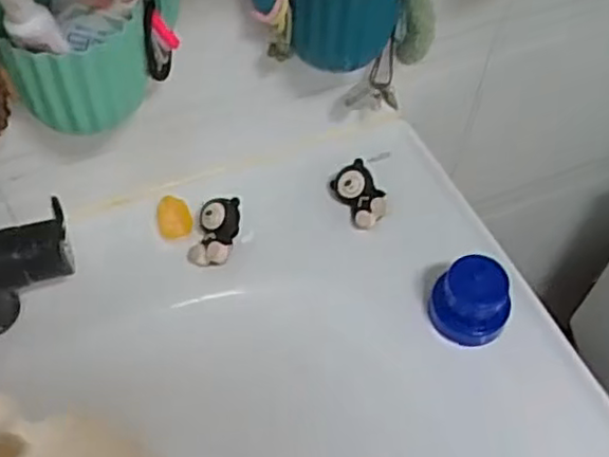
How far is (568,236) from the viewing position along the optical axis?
1066 millimetres

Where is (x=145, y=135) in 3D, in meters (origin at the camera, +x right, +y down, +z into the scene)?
(-0.130, -0.076, 0.606)

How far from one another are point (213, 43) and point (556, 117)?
0.559 metres

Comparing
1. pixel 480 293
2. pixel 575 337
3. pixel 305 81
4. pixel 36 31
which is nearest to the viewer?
pixel 36 31

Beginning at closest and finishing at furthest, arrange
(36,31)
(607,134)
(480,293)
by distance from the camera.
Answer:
(36,31)
(480,293)
(607,134)

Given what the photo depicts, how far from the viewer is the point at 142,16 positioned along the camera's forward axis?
45.9 cm

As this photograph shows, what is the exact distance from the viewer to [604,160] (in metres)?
0.965

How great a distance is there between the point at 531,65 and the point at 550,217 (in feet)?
0.739

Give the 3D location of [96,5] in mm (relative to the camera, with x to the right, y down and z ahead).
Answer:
(-125, -134, 448)

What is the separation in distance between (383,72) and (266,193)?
0.483 ft

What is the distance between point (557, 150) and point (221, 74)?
561 mm

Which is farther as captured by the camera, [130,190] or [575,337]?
[575,337]

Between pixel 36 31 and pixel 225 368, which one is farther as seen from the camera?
pixel 225 368

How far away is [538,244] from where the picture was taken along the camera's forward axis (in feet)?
3.480

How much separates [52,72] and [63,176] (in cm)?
18.1

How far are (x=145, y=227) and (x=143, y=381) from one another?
0.448ft

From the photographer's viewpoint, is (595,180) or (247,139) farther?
(595,180)

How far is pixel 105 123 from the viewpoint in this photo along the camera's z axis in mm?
484

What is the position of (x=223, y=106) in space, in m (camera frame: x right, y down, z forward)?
(-0.066, -0.100, 0.605)

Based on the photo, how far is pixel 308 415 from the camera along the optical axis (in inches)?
25.45

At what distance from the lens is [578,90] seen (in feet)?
3.053

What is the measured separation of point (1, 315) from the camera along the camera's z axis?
554 mm

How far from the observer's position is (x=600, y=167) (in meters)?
0.972
